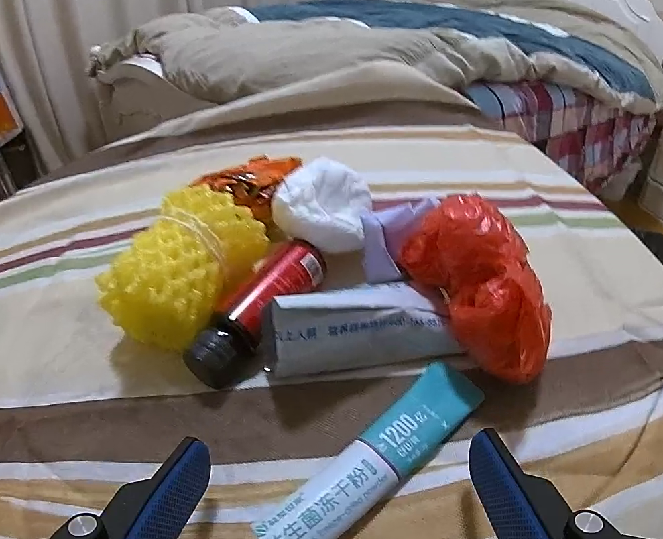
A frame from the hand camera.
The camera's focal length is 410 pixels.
(1) Depth estimate for point x=449, y=61, please.
A. 80 centimeters
B. 47 centimeters
Solution: B
(2) Which one is more in the foreground, point x=209, y=415 or point x=273, y=102?
A. point x=273, y=102
B. point x=209, y=415
Solution: B
(3) How far is point x=27, y=522 from point x=449, y=61?
A. 58 centimeters
B. 145 centimeters
C. 91 centimeters
D. 229 centimeters
Solution: A
